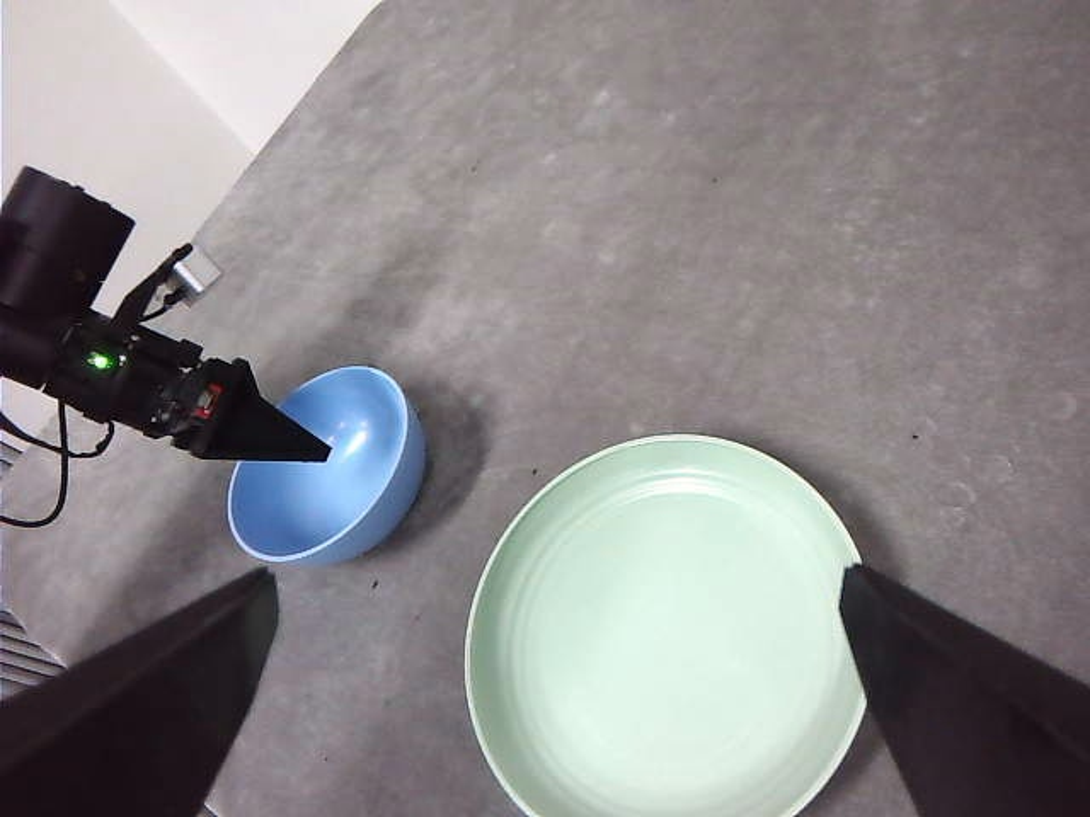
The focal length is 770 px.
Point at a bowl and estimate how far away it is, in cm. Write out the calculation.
Position in the image: (327, 511)
Edges: (271, 560), (395, 383)
Apparent span = √((395 - 271)² + (560 - 383)²) = 216 px
Physical span ≈ 13.0 cm
Depth = focal length · physical span / apparent span = 770 · 13.0 / 216 = 46.3 cm
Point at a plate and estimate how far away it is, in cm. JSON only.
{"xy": [659, 668], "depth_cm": 37.1}
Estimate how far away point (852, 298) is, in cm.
43.7
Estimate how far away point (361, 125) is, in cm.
80.3
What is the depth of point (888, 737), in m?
0.109
